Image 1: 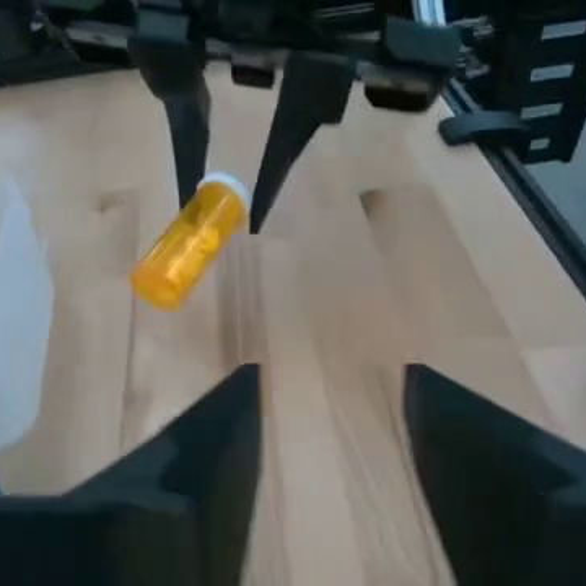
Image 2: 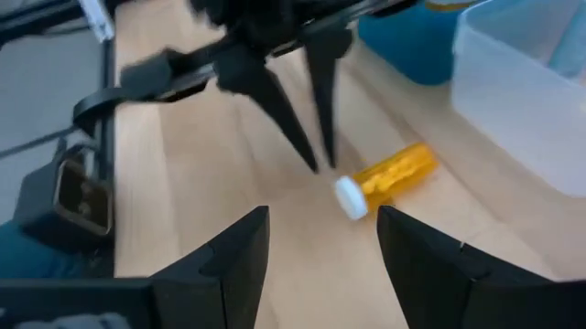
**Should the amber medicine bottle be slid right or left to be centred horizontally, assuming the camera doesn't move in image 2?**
left

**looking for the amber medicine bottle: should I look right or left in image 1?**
left

